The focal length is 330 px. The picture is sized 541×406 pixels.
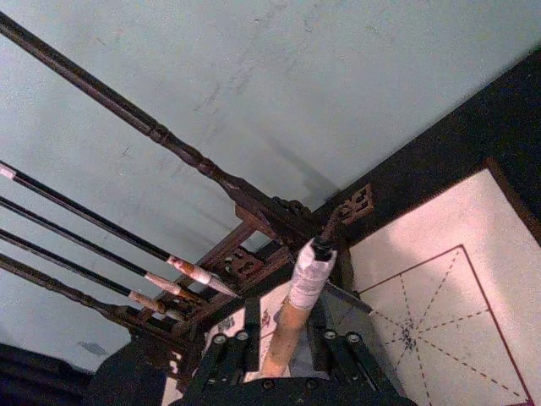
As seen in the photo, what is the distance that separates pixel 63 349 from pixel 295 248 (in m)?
0.82

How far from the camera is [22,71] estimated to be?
33.0 centimetres

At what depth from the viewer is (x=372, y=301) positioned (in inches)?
10.47

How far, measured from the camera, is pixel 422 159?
313mm

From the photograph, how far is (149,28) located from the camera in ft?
0.96

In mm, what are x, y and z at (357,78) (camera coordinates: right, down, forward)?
(82, -117, 309)

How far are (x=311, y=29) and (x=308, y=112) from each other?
0.257 feet

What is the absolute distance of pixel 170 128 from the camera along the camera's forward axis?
36.1cm

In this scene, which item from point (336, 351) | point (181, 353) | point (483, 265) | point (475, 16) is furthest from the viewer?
point (181, 353)

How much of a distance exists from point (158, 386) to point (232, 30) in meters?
0.50

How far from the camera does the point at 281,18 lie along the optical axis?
279mm

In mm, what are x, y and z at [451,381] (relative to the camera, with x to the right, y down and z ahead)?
(106, 103, 190)

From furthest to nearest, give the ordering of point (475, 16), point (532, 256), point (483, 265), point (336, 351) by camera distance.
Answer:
point (475, 16), point (483, 265), point (532, 256), point (336, 351)

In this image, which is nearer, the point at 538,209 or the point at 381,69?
the point at 538,209

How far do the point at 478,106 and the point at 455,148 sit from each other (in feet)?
0.15

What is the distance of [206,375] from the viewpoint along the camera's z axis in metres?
0.12

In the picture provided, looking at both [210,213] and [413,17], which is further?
[210,213]

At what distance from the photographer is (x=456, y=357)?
0.20m

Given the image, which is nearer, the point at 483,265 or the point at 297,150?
the point at 483,265

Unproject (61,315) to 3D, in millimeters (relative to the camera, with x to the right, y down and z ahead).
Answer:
(-431, 232, 686)

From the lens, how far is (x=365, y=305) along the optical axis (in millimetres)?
253

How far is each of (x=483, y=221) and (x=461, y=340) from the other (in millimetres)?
82

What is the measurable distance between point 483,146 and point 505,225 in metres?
0.08
